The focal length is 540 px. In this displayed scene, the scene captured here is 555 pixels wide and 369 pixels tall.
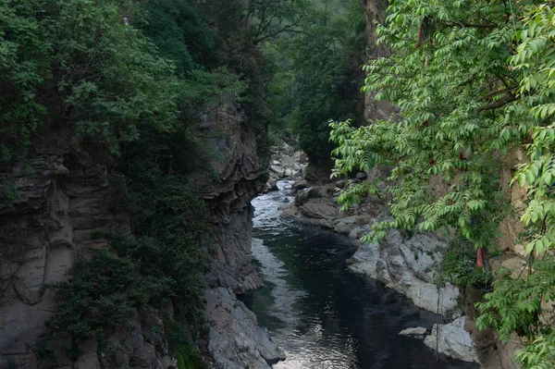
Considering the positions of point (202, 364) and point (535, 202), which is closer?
point (535, 202)

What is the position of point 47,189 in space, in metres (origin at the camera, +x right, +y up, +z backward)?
(-5.75, -0.12, -13.63)

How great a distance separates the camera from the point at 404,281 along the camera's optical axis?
28203mm

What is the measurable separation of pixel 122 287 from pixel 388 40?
917cm

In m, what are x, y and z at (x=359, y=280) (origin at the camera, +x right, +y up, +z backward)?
(4.55, -5.35, -30.28)

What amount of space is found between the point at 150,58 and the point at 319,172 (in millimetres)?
35075

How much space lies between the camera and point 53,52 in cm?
1363

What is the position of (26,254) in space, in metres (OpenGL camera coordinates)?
(-6.20, -1.74, -13.45)

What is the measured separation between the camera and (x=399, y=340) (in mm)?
22906

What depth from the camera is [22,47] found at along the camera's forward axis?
41.7 feet

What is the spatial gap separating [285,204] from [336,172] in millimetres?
37776

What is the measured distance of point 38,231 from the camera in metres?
13.7

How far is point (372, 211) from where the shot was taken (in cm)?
4094

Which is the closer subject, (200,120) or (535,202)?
(535,202)

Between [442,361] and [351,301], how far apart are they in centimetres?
672

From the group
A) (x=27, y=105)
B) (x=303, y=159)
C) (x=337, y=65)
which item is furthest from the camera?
(x=303, y=159)

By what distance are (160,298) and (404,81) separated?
32.1 feet

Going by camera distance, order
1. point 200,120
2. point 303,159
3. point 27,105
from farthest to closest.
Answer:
point 303,159, point 200,120, point 27,105

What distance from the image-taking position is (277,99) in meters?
37.0

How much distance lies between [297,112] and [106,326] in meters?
37.4

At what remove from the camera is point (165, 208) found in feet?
61.2

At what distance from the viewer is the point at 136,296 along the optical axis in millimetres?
14547

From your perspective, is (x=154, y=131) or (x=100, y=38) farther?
(x=154, y=131)
